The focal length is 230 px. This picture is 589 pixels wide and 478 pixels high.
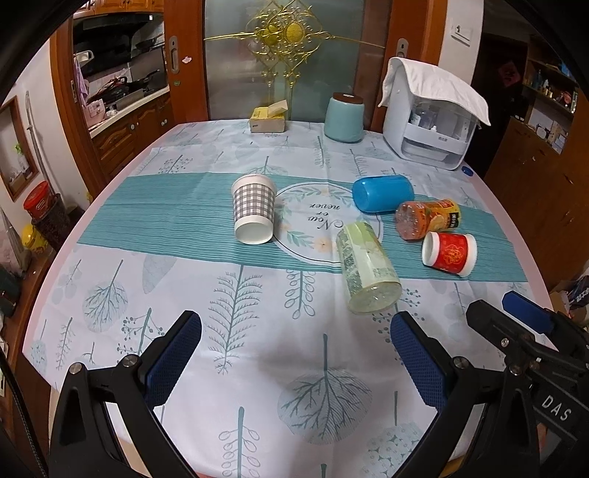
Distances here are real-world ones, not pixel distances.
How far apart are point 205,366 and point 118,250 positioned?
0.831 feet

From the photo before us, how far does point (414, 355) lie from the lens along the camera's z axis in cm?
7.9

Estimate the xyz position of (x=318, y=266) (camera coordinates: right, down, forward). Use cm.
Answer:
(3.5, 2.3, 30.7)

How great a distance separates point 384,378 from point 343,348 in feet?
0.202

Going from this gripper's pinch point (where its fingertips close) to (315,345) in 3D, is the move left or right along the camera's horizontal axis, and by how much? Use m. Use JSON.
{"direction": "right", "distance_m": 0.025}

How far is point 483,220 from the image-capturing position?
418 millimetres

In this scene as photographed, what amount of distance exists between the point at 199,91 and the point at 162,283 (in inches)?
27.78

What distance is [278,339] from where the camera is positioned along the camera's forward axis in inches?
9.44

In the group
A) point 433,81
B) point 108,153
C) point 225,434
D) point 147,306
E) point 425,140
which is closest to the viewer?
point 225,434

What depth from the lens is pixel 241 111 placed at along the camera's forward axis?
0.692 m

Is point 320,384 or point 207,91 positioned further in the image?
point 207,91

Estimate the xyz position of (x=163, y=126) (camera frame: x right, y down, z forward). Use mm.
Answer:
(-1077, -1025, 1448)

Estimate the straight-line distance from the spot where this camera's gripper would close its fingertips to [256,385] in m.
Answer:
0.136

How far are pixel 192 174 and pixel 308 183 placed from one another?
25.2cm

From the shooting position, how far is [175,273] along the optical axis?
0.284 meters

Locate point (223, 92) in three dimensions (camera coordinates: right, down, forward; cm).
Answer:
(-24.4, -55.5, 62.8)

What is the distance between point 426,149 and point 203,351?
0.697 meters

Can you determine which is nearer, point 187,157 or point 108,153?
point 187,157

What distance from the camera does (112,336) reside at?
8.33 inches

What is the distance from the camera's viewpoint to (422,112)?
439 millimetres

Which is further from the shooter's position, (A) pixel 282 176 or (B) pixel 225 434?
(A) pixel 282 176

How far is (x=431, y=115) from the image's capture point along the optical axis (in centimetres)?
44.5

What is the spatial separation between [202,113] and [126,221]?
555 mm

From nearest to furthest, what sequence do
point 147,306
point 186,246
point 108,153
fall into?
1. point 147,306
2. point 186,246
3. point 108,153

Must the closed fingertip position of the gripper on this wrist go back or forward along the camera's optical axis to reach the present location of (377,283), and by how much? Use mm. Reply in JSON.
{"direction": "forward", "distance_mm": 90}

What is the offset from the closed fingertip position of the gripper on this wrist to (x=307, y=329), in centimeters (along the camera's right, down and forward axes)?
(1.7, 5.7, 11.9)

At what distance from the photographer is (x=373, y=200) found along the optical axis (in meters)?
0.354
